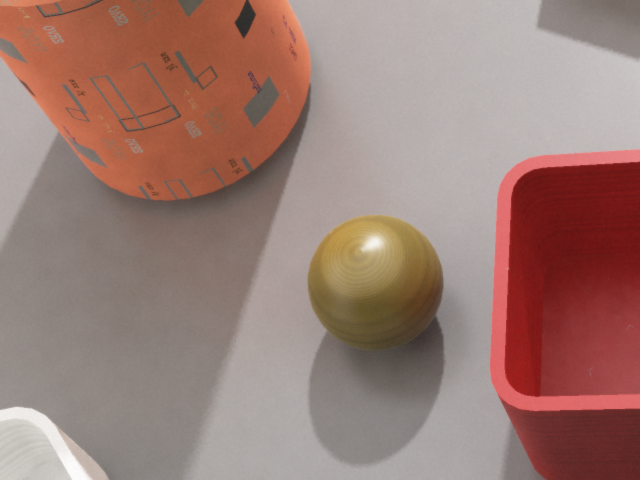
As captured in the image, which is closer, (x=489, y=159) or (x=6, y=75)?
(x=489, y=159)

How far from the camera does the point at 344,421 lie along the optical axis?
53.4 cm

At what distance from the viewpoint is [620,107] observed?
557 mm

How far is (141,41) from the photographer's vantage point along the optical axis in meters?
0.51

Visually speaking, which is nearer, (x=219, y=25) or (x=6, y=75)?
(x=219, y=25)

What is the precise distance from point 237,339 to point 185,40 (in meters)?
0.10

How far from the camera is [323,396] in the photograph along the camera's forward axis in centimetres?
54.0

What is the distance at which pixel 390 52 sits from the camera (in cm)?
58.9

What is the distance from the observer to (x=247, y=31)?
53.5 centimetres

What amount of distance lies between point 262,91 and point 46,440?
0.12 metres

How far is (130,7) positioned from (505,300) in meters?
0.13

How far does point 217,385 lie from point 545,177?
0.12m

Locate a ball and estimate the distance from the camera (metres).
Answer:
(375, 282), 0.510 metres

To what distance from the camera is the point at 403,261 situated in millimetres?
512

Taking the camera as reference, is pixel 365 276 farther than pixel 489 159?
No

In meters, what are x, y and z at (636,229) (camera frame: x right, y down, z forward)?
(0.090, -0.003, 0.517)

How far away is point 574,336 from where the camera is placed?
20.60 inches

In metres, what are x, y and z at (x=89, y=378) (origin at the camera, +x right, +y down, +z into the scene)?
(-0.072, 0.043, 0.565)
